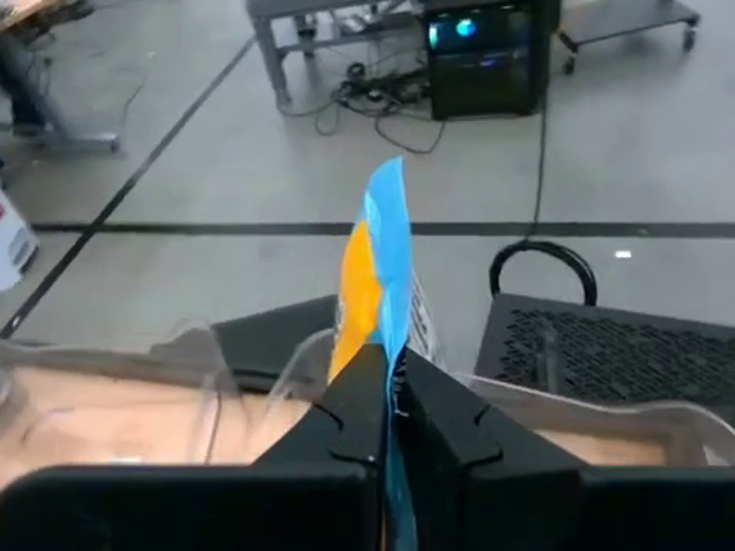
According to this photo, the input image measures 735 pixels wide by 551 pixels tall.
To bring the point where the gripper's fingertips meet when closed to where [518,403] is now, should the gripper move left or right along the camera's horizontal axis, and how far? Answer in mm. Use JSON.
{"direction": "right", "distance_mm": 107}

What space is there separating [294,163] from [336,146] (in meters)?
0.212

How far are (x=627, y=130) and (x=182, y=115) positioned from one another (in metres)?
2.316

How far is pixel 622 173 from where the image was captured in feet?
6.093

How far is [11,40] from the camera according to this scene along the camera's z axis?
2.371m

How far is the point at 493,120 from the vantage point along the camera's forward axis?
2.246 metres

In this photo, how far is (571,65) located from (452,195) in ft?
3.463

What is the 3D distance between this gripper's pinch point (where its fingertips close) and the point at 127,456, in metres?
0.399

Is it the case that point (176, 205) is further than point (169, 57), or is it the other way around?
point (169, 57)

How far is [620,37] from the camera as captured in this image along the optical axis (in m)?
2.559

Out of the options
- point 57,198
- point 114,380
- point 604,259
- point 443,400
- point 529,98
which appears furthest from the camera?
point 57,198

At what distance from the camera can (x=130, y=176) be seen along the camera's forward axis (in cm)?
248.3

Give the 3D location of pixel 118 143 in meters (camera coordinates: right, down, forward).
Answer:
(-1.434, -0.762, 2.751)

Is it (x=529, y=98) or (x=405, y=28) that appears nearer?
(x=529, y=98)

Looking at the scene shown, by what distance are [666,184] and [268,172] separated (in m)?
1.580

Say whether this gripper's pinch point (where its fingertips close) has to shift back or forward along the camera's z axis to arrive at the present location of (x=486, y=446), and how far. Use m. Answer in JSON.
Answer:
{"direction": "back", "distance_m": 0.047}

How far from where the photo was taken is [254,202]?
2123 mm

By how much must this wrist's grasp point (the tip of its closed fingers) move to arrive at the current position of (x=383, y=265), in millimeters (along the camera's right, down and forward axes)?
(0, -22, 7)

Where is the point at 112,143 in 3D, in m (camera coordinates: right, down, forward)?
(-1.458, -0.756, 2.727)

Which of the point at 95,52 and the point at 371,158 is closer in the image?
the point at 371,158

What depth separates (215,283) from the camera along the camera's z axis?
180.0 centimetres

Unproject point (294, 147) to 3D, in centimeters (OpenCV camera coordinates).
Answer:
(-35.6, -61.7, 237.9)

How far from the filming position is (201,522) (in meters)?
0.035

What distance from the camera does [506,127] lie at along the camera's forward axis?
2191mm

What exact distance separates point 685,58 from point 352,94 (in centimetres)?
153.9

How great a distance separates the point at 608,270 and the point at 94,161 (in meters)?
2.622

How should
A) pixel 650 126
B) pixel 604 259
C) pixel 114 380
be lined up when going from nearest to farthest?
pixel 114 380 < pixel 604 259 < pixel 650 126
